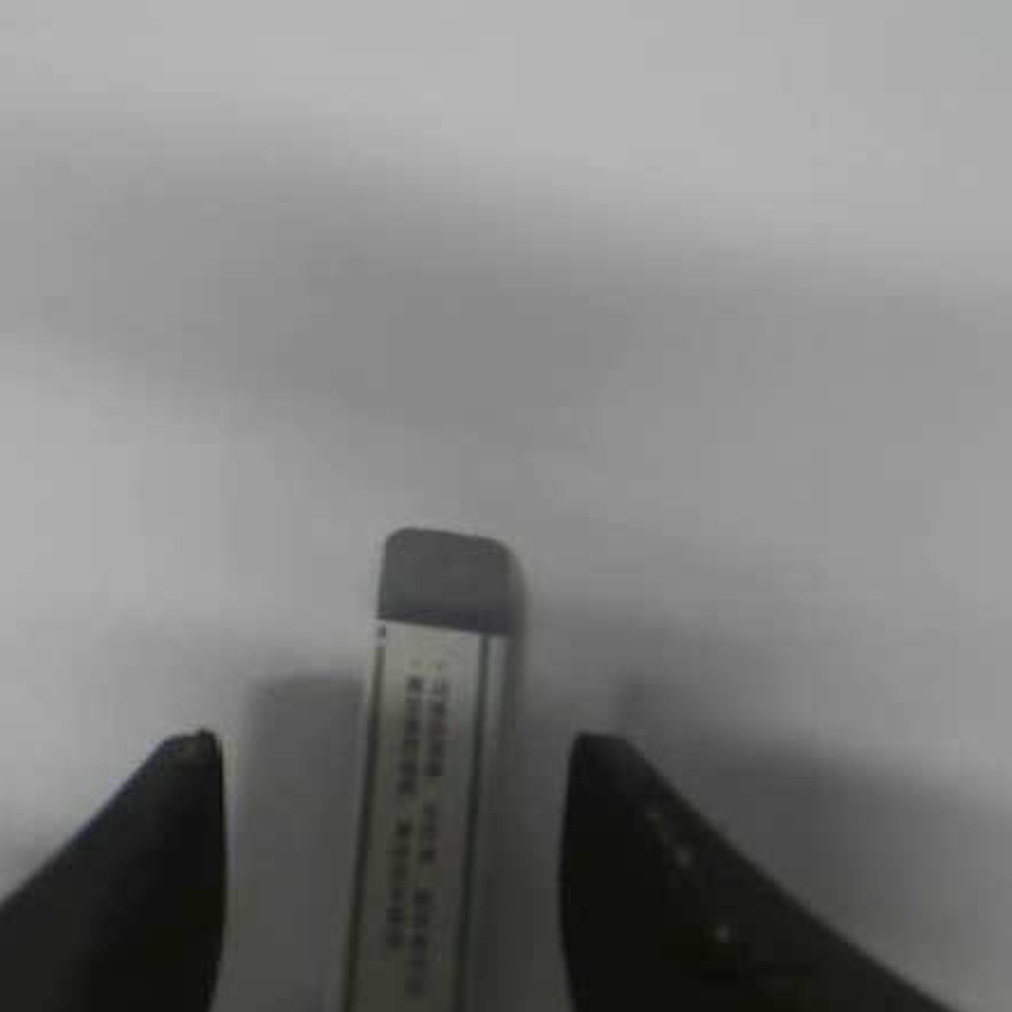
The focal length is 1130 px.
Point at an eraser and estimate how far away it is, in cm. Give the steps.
Location: (426, 807)
Edges: (358, 816), (489, 831)
Size in pixels = √((489 - 358)² + (831 - 816)²) = 132 px
Real size ≈ 1.5 cm
Distance = focal length · real size / size in pixels = 1130 · 1.5 / 132 = 12.8 cm
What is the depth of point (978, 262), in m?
0.144
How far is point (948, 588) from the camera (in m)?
0.139
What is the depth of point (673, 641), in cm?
13.8
